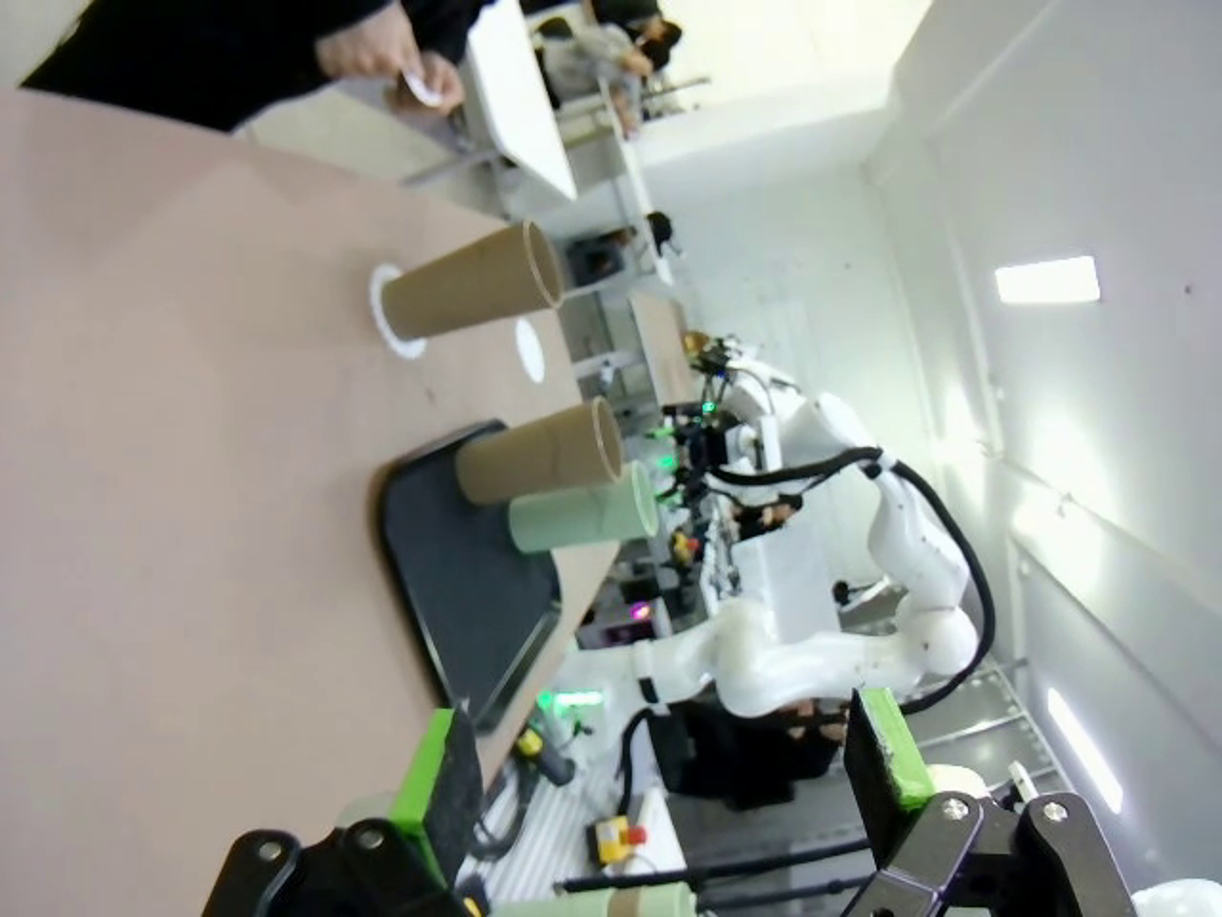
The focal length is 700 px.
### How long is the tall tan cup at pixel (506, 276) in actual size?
My estimate is 6.8 inches.

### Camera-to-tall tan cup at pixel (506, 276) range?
Close to 23.2 inches.

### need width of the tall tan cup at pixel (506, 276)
My estimate is 2.9 inches.

